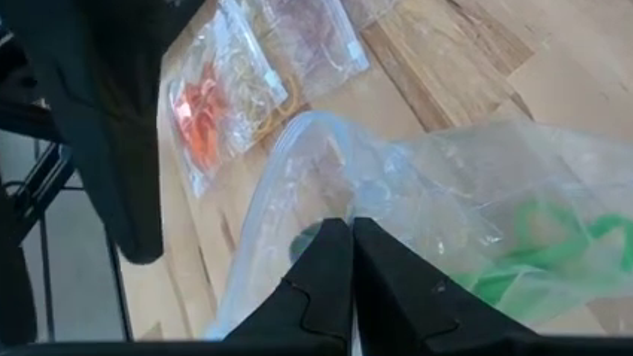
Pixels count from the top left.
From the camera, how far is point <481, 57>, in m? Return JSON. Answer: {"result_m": 0.324}
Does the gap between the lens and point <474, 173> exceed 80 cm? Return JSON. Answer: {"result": false}
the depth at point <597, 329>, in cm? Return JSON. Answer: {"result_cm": 25.5}
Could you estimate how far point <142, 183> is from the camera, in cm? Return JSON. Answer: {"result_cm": 12.8}
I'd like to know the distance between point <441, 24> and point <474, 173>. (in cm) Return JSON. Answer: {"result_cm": 11.6}
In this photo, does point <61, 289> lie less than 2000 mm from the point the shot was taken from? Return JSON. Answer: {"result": false}
